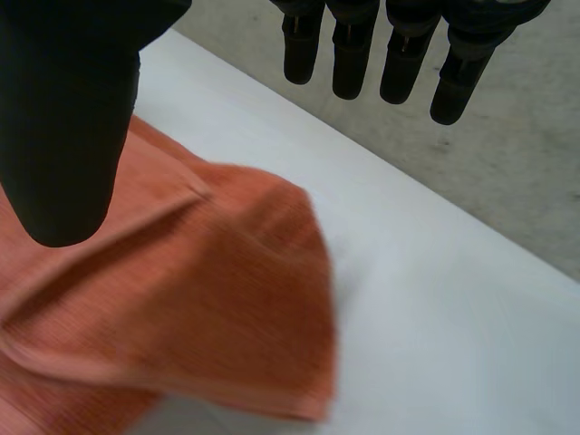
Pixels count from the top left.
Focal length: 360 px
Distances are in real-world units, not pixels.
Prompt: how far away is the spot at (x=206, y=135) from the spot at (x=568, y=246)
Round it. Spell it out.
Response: fifty-six centimetres

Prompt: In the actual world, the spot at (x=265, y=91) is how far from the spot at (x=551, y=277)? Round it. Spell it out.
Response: fifty-five centimetres

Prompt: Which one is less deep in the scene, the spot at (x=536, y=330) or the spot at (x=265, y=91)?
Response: the spot at (x=536, y=330)

